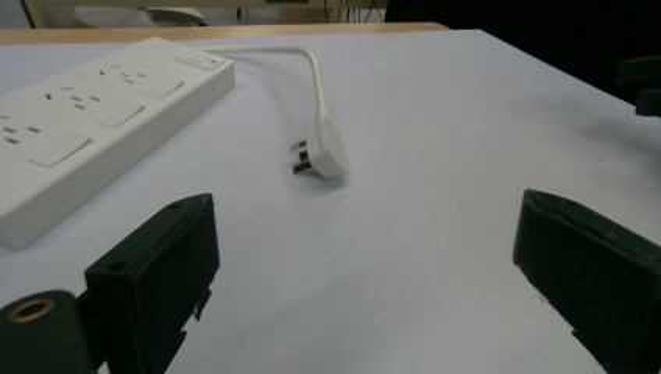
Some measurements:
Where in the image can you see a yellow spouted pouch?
I can't answer that: there isn't a yellow spouted pouch in the photo.

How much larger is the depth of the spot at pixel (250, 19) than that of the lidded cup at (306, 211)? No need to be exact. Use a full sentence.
There isn't a lidded cup in this view.

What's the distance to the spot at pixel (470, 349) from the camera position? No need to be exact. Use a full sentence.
The camera is separated from the spot at pixel (470, 349) by 17 cm.

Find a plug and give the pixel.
(323, 151)

